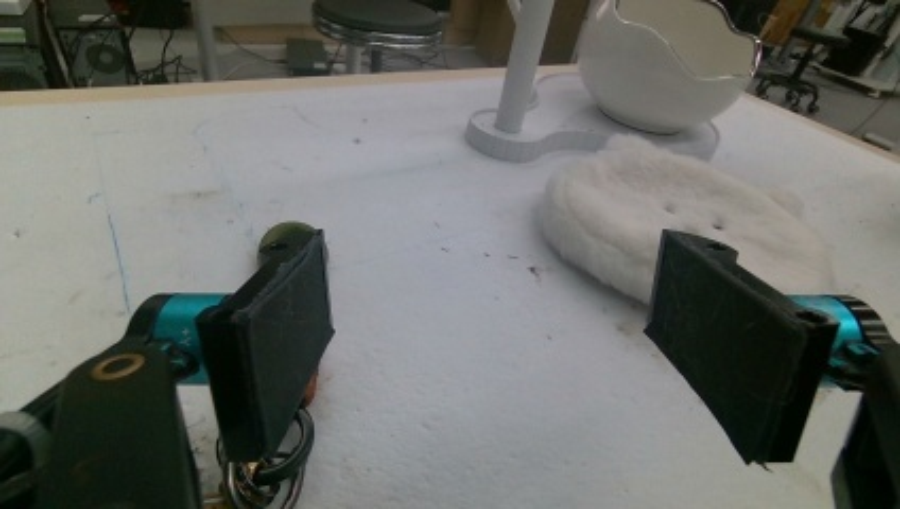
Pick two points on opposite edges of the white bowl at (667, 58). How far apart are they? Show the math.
True size ≈ 13.1 cm
Opposite edges: (580, 66), (756, 66)
Size in pixels = 756 − 580 = 176 px
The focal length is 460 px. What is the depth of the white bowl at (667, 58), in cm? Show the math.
Distance = focal length × true size ÷ size in pixels = 460 × 13.1 ÷ 176 = 34.2 cm
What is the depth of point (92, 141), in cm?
25.9
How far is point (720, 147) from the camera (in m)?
0.418
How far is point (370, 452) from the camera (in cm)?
14.7
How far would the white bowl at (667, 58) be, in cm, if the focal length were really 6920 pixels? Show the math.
Distance = focal length × true size ÷ size in pixels = 6920 × 13.1 ÷ 176 = 515.1 cm
